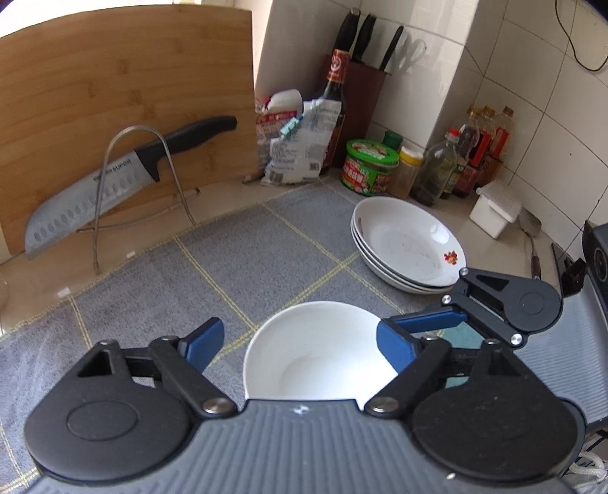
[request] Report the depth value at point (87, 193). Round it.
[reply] 0.23 m.
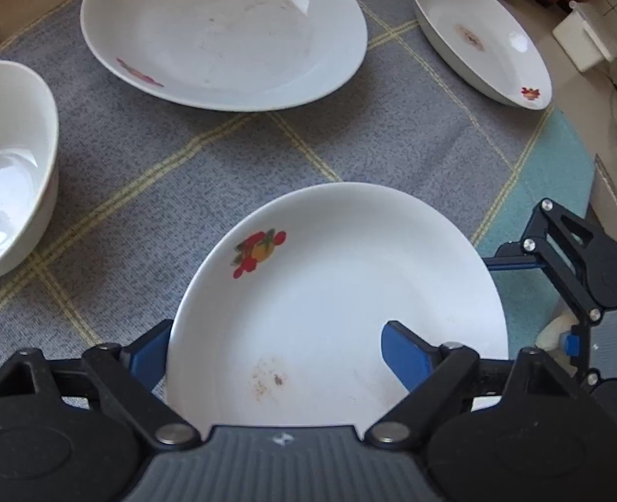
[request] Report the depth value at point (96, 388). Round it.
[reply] 0.08 m.
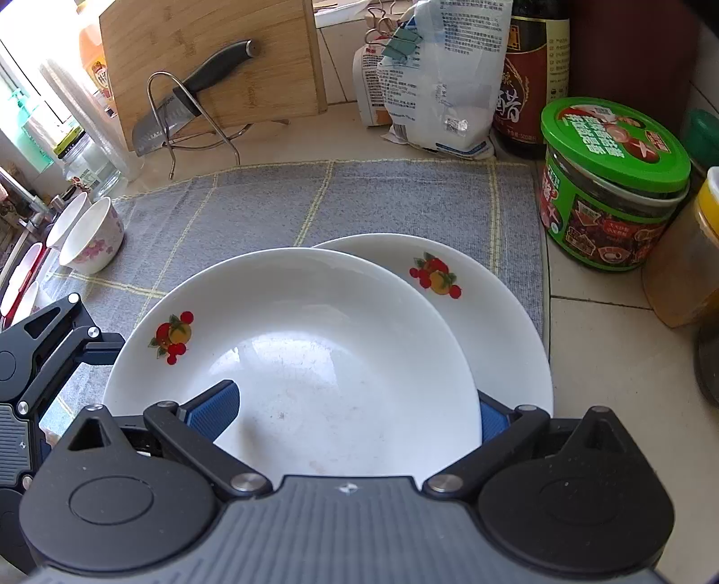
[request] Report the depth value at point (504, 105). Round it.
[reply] 0.21 m.
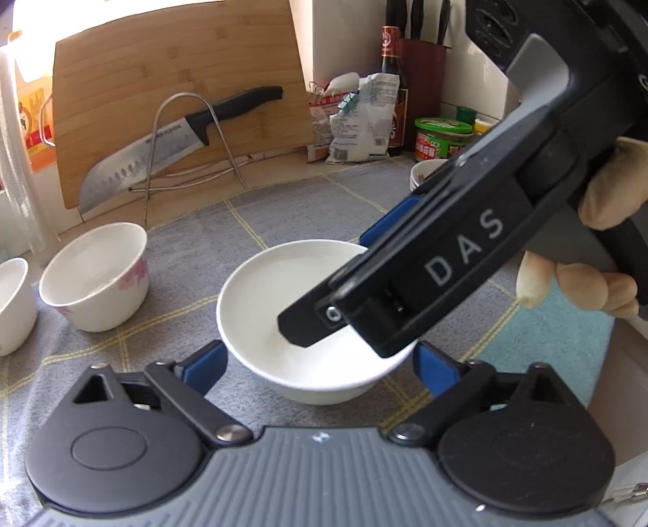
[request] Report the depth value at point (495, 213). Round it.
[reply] 0.06 m.
